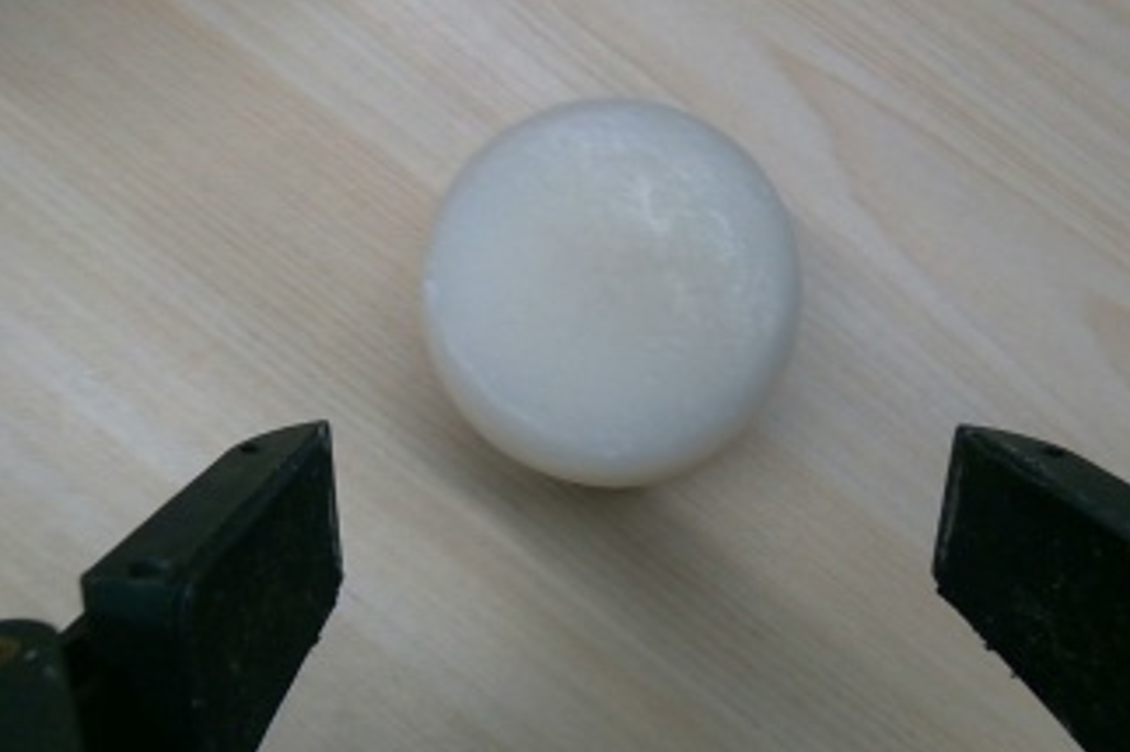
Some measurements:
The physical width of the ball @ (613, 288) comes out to 6.1 centimeters.
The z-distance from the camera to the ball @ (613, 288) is 12.1 centimeters.
